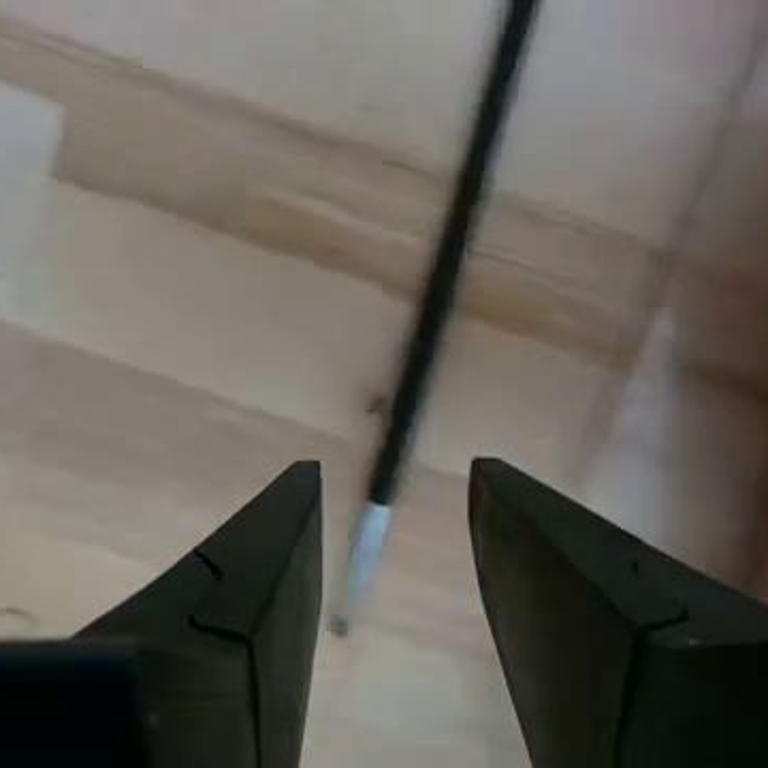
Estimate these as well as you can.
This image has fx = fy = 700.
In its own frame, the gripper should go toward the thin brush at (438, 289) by 0.8cm right and 2.4cm up.
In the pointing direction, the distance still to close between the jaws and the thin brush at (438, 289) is 4.0cm.
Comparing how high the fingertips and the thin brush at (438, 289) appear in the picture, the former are lower.
